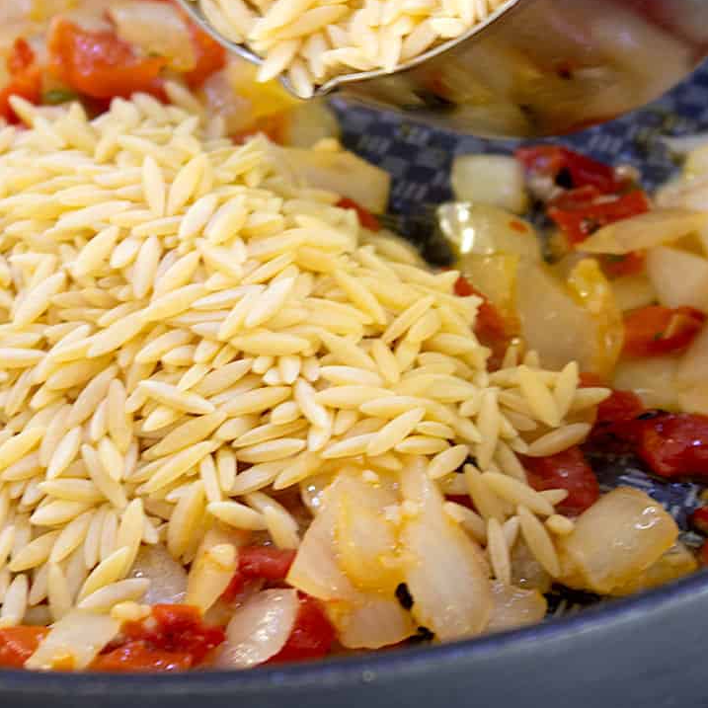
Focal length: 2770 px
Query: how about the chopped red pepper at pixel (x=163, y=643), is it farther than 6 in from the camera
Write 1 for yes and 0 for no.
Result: 1
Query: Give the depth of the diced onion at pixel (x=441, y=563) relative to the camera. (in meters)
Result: About 0.384 m.
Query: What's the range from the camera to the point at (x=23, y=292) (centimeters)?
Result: About 42.3 cm.
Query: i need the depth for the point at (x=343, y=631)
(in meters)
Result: About 0.382 m.
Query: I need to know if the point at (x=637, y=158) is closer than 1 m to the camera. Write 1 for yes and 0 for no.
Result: 1
